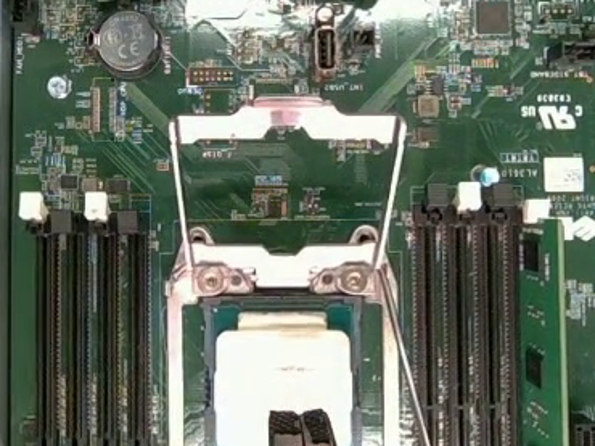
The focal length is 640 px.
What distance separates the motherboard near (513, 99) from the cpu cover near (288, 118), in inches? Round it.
4 inches
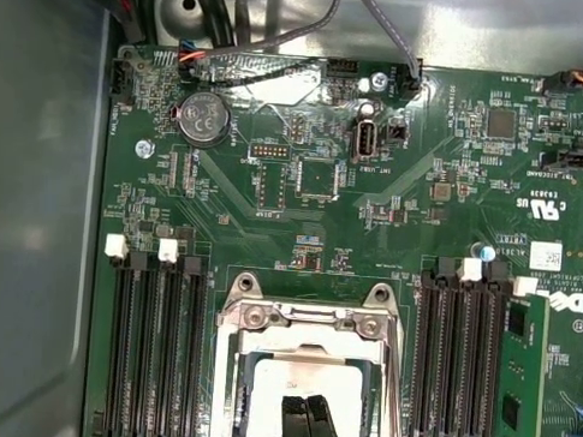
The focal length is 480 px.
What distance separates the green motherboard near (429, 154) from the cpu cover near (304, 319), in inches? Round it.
3 inches
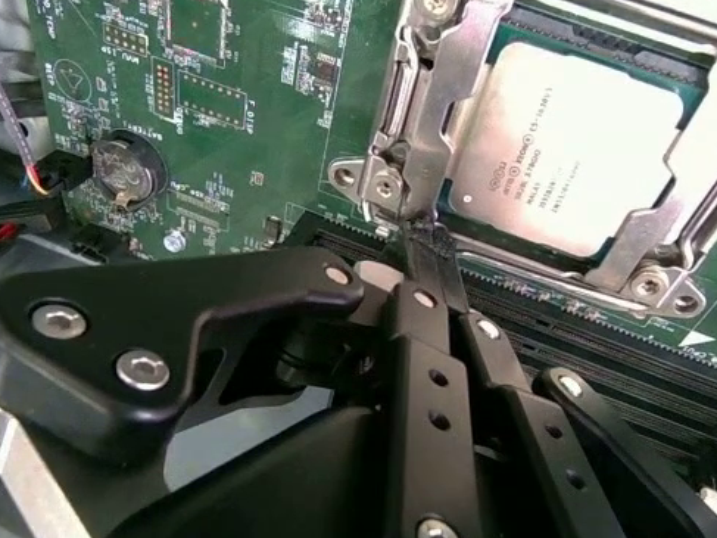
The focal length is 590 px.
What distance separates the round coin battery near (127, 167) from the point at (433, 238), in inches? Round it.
4 inches
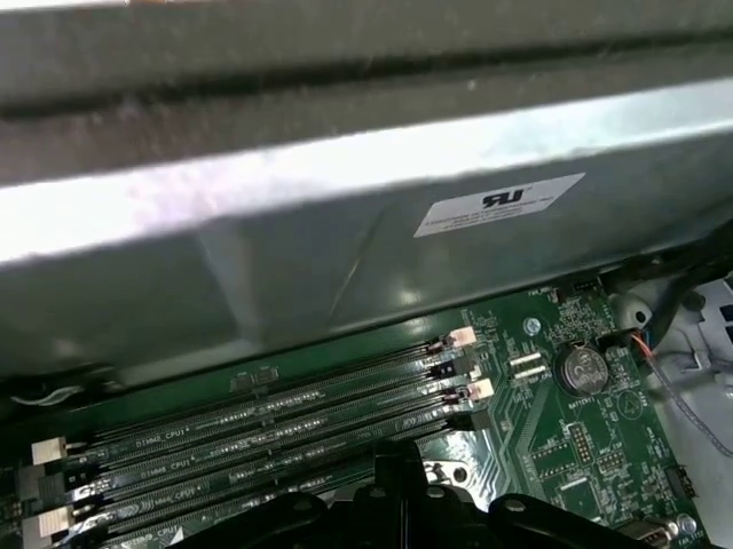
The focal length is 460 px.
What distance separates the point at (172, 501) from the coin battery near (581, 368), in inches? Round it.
7 inches
